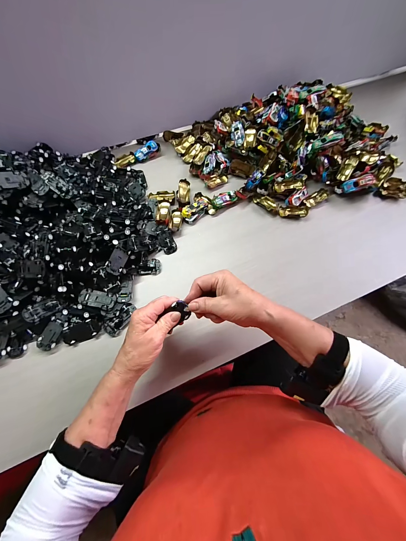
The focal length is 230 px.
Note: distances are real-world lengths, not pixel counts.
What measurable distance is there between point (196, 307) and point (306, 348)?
6.12 inches

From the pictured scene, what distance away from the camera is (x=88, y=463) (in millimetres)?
267

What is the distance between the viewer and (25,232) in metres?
0.45

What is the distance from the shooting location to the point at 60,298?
0.42 metres

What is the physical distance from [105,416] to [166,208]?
401mm

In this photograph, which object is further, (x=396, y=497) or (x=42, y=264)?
(x=42, y=264)

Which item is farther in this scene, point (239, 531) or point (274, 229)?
point (274, 229)

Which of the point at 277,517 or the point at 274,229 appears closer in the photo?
the point at 277,517

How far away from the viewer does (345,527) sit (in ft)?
0.50

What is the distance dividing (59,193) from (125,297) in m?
0.26

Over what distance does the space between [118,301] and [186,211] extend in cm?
23.4

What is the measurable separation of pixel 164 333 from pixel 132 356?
5.1 cm

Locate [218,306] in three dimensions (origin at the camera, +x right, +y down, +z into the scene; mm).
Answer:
(22, 48, 304)

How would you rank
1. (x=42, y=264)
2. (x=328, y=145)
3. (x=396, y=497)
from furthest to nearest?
(x=328, y=145), (x=42, y=264), (x=396, y=497)

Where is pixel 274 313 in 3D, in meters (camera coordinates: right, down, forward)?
(0.094, 0.057, 0.296)

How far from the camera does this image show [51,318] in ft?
1.33

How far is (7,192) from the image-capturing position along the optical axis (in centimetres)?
42.0

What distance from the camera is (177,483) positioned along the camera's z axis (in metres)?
0.21

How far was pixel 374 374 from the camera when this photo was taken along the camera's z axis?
276 mm

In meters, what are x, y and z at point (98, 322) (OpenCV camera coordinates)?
(-0.190, 0.095, 0.412)

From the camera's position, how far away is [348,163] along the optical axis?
20.60 inches

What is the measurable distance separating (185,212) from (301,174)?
0.30 meters

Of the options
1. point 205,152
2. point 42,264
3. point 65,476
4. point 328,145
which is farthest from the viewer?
point 205,152
